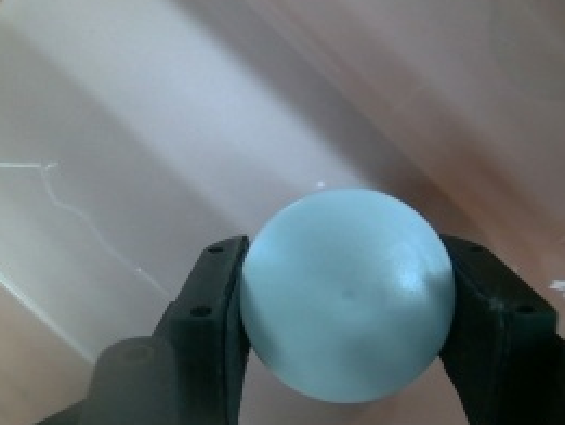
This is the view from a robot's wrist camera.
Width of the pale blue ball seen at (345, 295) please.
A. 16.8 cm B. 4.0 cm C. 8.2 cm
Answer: B
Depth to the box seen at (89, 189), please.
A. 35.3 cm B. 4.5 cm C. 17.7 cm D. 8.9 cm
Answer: C
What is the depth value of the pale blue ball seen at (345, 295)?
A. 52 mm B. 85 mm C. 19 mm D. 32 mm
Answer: B
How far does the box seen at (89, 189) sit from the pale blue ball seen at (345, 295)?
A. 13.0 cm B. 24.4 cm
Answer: A
